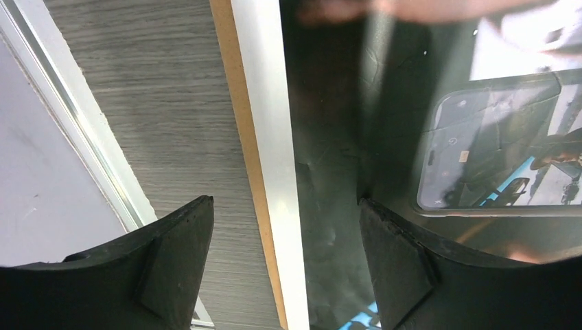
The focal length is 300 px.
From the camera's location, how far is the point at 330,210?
16.0cm

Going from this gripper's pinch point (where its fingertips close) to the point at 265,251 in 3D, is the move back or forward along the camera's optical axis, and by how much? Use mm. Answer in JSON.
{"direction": "forward", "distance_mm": 42}

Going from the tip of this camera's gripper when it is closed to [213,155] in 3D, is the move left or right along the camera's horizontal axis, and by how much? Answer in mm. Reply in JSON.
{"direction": "left", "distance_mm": 37}

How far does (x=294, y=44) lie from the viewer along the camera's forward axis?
0.364 ft

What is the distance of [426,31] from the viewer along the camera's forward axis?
10.1cm

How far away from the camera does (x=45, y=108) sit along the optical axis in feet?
0.676

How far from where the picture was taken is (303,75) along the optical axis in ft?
0.387

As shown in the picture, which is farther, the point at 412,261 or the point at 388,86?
the point at 388,86

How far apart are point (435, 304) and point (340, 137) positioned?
0.254 feet

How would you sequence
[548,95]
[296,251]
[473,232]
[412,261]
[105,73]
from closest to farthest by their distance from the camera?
1. [412,261]
2. [548,95]
3. [105,73]
4. [473,232]
5. [296,251]

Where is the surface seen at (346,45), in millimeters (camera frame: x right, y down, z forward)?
(20, -45, 108)

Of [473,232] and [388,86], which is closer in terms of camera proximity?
[388,86]

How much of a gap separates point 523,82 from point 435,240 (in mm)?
69

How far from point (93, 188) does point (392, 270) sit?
0.250 m

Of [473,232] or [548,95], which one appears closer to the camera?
[548,95]

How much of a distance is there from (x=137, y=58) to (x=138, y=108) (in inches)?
1.01

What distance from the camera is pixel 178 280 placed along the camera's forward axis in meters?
0.103

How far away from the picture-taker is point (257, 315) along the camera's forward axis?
25.2 cm

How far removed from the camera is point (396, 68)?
110mm

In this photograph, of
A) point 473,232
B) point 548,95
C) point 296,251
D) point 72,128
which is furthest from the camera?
point 72,128

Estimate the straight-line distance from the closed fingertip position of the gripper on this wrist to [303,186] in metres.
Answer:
0.012

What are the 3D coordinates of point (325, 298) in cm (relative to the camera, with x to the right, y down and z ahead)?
(2.5, 9.4, 21.2)

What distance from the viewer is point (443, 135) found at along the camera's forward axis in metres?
0.124

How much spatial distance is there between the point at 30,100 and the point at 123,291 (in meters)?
0.200

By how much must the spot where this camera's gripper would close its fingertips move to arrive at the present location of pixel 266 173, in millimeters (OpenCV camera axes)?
(-10, -14, 2)

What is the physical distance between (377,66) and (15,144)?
0.226m

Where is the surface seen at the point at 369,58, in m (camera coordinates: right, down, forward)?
(0.029, -0.040, 0.110)
